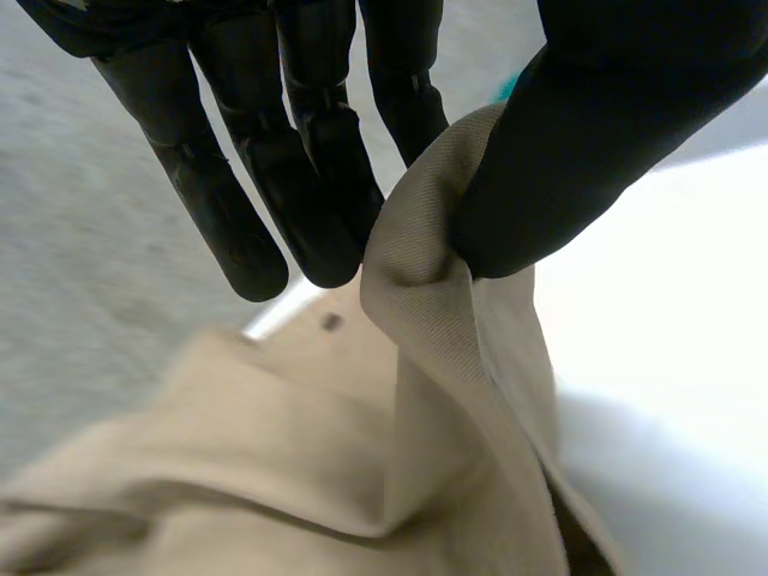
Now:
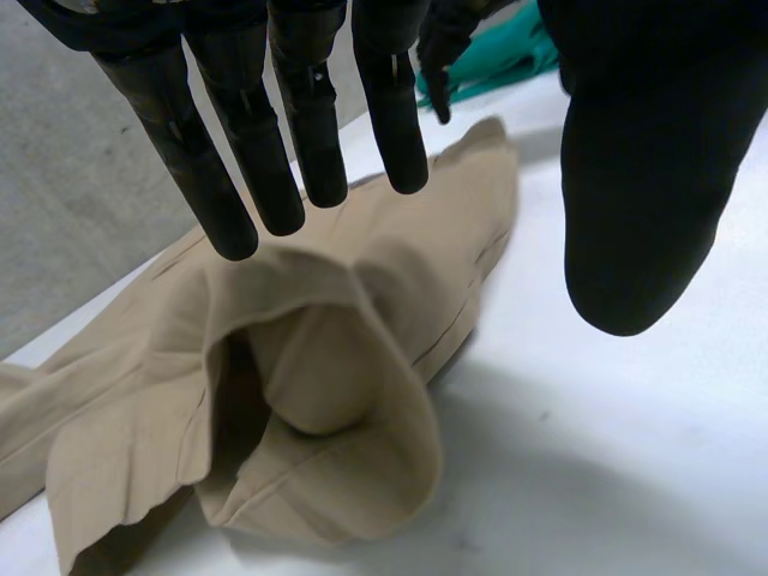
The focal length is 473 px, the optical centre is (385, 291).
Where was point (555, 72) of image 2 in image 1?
hidden
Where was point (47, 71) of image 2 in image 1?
[85, 171]
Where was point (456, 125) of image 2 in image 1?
hidden
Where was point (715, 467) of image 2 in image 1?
out of view
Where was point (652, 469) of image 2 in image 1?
out of view
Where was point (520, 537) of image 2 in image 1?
out of view
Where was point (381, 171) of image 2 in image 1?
hidden
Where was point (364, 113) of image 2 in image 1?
hidden
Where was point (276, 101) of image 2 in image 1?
hidden
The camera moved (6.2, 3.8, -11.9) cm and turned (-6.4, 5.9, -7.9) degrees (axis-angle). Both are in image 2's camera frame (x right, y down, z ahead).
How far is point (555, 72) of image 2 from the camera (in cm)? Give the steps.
In image 1: hidden, so can't triangulate
Depth: about 56.1 cm
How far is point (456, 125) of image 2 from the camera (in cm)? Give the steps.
In image 1: hidden, so can't triangulate
Depth: about 54.9 cm
